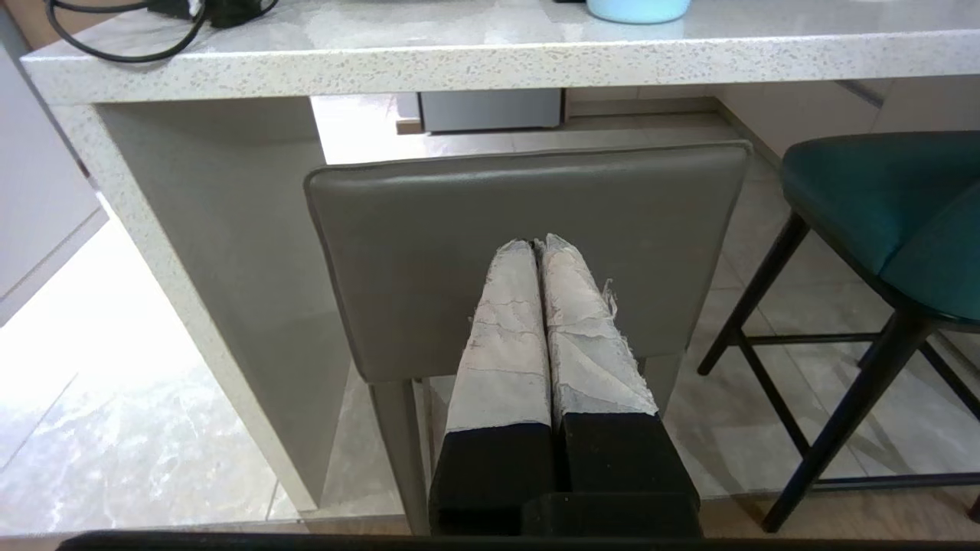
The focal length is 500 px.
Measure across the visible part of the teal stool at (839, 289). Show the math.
True span ≈ 61.3 cm
Opposite edges: (839, 137), (839, 489)
Apparent span = 489 - 137 = 352 px
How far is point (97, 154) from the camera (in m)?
0.492
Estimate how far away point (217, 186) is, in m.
0.678
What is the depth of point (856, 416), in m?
0.770
